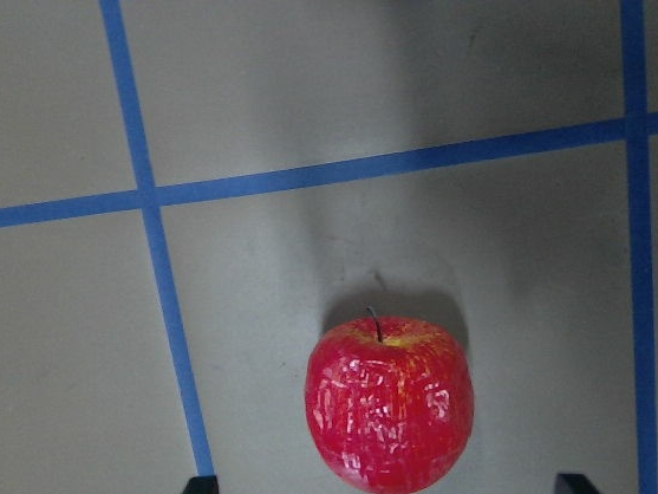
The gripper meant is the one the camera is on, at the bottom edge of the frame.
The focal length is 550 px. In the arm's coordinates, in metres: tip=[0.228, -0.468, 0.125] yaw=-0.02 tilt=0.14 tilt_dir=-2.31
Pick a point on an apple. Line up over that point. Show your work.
Apple: pixel (389, 401)
Going straight down, the gripper lands at: (392, 395)
Offset right in the image ≈ -0.001 m
Offset up in the image ≈ -0.002 m
Image right, in the arm's axes = (cos(yaw), sin(yaw)) = (cos(-0.02), sin(-0.02)) = (1.000, -0.020)
Image up, in the arm's axes = (-sin(yaw), cos(yaw)) = (0.020, 1.000)
Move = offset right * image right + offset up * image up = -0.001 * (1.000, -0.020) + (-0.002) * (0.020, 1.000) = (-0.001, -0.002) m
Goal = tip + move = (0.228, -0.468) + (-0.001, -0.002) = (0.227, -0.470) m
Length of the move = sqrt((-0.001)^2 + (-0.002)^2) = 0.002 m
Lined up before moving (within 0.02 m)? 0.002 < 0.02, so yes
